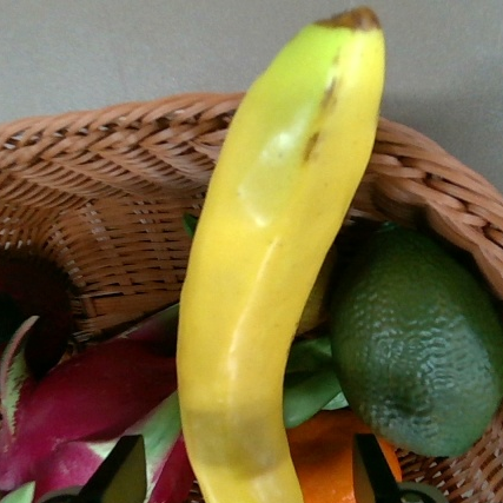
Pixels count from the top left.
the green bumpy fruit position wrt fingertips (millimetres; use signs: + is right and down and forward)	(+57, -42, -9)
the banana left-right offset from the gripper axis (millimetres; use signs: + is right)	+7
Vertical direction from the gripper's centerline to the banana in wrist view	up
